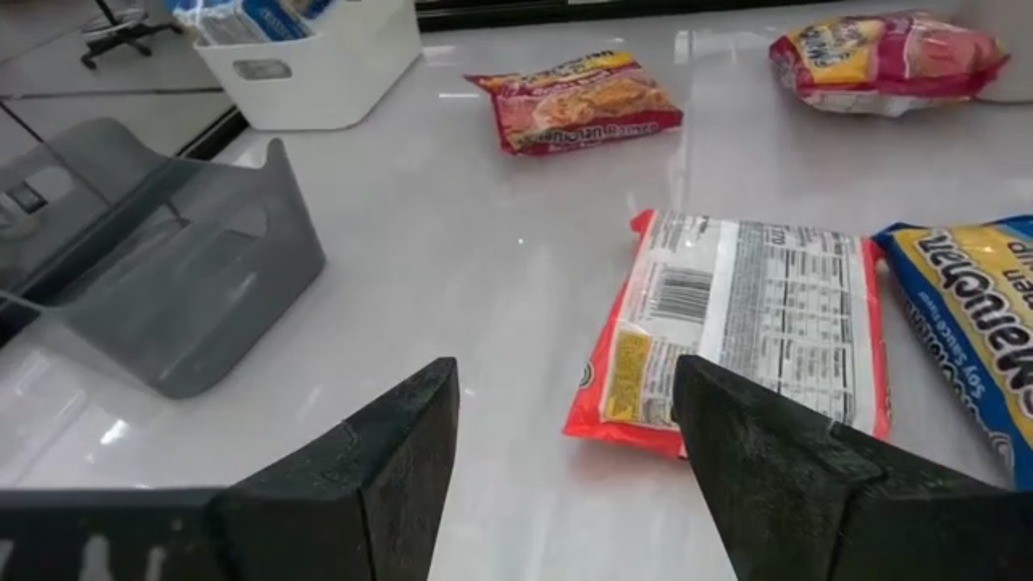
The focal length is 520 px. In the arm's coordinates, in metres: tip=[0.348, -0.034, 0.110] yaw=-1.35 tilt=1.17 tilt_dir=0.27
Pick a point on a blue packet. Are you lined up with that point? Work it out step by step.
Blue packet: pixel (959, 265)
Going straight down, the gripper lands at: (587, 579)
Offset right in the picture: about 0.164 m
Offset up in the picture: about 0.097 m
Picture right, in the arm's axes = (cos(yaw), sin(yaw)) = (cos(-1.35), sin(-1.35)) = (0.219, -0.976)
Picture up, in the arm's axes = (-sin(yaw), cos(yaw)) = (0.976, 0.219)
Move = offset right * picture right + offset up * picture up = 0.164 * (0.219, -0.976) + 0.097 * (0.976, 0.219) = (0.131, -0.139) m
Goal = tip + move = (0.348, -0.034) + (0.131, -0.139) = (0.479, -0.173) m
Distance to move = sqrt(0.131^2 + (-0.139)^2) = 0.191 m
Lined up (within 0.02 m)? 0.191 >= 0.02, so no
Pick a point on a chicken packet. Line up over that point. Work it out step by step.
Chicken packet: pixel (748, 292)
Going straight down, the gripper lands at: (587, 579)
Offset right in the picture: about 0.079 m
Offset up in the picture: about 0.098 m
Picture right, in the arm's axes = (cos(yaw), sin(yaw)) = (cos(-1.35), sin(-1.35)) = (0.219, -0.976)
Picture up, in the arm's axes = (-sin(yaw), cos(yaw)) = (0.976, 0.219)
Move = offset right * picture right + offset up * picture up = 0.079 * (0.219, -0.976) + 0.098 * (0.976, 0.219) = (0.113, -0.056) m
Goal = tip + move = (0.348, -0.034) + (0.113, -0.056) = (0.461, -0.090) m
Distance to move = sqrt(0.113^2 + (-0.056)^2) = 0.126 m
Lined up to begin with (within 0.02 m)? 0.126 >= 0.02, so no
